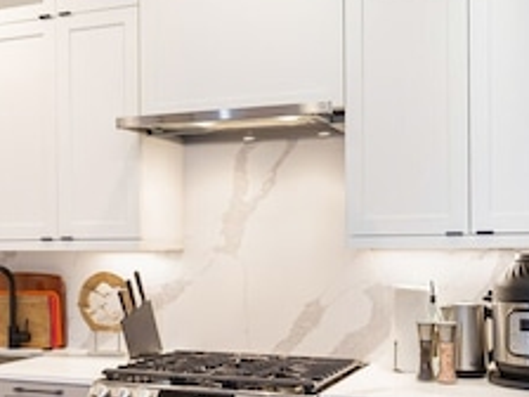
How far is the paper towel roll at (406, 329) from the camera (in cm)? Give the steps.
Opposite edges: (413, 285), (409, 373)
Real size: about 30.5 cm
Apparent size = sqrt((413 - 409)^2 + (373 - 285)^2) = 88 px
Focal length: about 760 px
Depth = focal length * real size / apparent size = 760 * 30.5 / 88 = 263.4 cm
